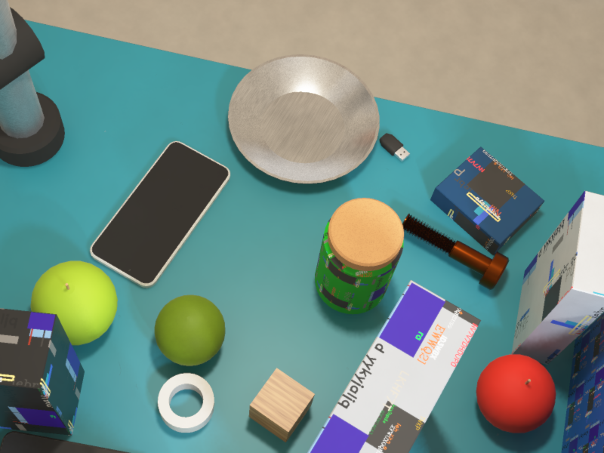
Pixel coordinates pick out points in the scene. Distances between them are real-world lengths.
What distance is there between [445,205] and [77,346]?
0.402m

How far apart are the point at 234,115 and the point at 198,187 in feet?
0.297

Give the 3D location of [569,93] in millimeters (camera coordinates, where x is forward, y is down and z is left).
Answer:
(1977, -288, -578)

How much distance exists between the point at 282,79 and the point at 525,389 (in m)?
0.430

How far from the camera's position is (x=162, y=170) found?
3.167 ft

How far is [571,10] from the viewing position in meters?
2.077

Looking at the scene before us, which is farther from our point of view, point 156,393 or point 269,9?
point 269,9

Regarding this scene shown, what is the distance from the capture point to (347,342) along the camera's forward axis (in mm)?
906

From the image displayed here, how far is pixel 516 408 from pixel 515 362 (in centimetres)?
4.4

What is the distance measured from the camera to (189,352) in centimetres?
83.6

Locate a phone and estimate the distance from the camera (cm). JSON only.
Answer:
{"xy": [160, 214], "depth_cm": 94.3}

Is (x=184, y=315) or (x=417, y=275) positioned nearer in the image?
(x=184, y=315)

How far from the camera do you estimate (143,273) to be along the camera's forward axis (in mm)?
913

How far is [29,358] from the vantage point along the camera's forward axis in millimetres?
713

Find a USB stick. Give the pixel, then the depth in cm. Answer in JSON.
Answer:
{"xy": [393, 146], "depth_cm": 99.6}

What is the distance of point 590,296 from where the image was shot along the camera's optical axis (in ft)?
2.476

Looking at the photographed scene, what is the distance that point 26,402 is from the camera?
74.6 centimetres

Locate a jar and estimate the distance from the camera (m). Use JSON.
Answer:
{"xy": [359, 255], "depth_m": 0.813}

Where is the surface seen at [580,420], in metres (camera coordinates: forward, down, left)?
(0.840, 0.179, -0.256)

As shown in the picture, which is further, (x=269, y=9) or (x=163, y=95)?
(x=269, y=9)

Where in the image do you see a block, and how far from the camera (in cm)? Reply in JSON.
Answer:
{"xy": [281, 405], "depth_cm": 83.1}
